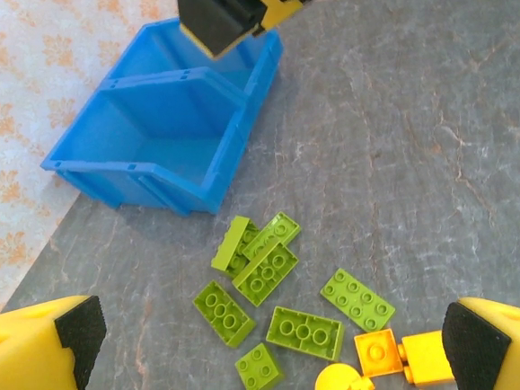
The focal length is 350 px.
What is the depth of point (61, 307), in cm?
8.1
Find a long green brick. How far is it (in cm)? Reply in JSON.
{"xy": [344, 291], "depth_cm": 33.1}
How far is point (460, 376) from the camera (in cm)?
8.7
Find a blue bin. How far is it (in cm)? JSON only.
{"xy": [159, 136], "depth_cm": 58.6}
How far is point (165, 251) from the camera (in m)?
0.451
